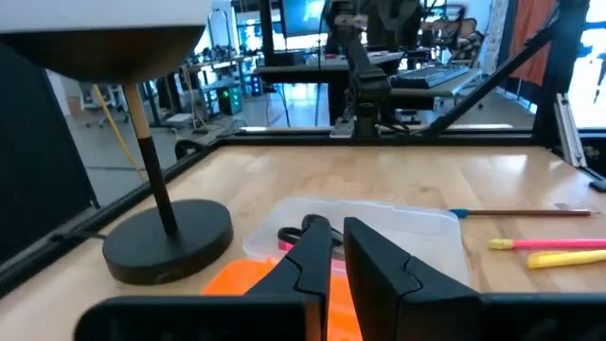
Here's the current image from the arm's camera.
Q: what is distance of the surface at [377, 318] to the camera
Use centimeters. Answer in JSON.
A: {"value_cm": 7.2}
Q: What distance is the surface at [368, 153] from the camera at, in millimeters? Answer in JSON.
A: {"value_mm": 653}
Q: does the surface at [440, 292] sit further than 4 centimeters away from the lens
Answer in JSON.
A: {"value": true}
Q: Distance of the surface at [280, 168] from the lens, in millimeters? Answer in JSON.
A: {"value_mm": 614}
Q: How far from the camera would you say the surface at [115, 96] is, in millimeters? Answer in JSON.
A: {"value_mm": 5051}
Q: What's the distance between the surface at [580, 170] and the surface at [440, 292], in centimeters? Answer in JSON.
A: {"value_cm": 62.6}
